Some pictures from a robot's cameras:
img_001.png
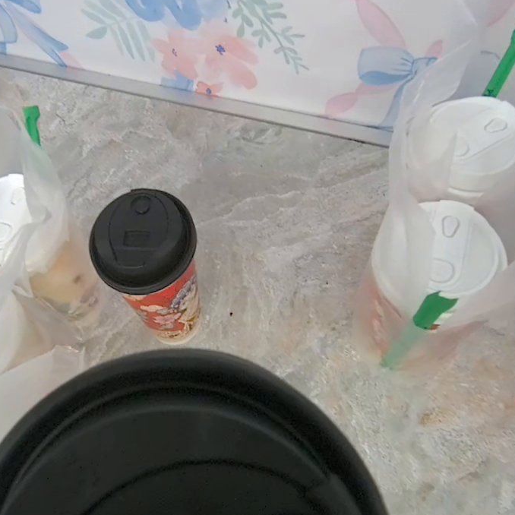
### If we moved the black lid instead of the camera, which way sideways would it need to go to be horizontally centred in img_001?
Right

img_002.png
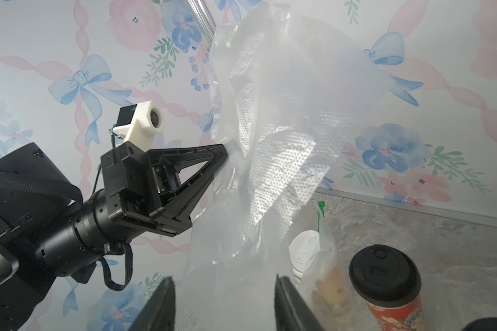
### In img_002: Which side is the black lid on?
Right

